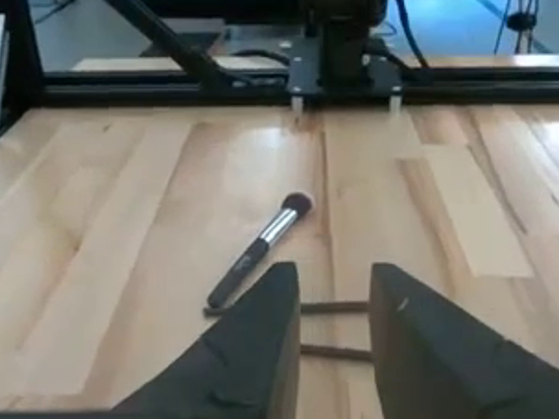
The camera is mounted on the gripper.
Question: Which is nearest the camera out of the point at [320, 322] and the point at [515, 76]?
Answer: I'd say the point at [320, 322].

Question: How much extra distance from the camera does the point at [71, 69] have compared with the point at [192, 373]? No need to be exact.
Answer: My estimate is 28 in.

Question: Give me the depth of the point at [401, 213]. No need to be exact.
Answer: It's 19 in away.

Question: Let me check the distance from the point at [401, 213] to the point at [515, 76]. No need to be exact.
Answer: Roughly 13 in.

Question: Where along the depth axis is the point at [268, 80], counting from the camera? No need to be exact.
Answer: The camera is 27 in from the point at [268, 80].

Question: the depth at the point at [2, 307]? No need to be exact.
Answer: About 15 in.

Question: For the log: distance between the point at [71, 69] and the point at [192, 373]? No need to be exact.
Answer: ~30 in

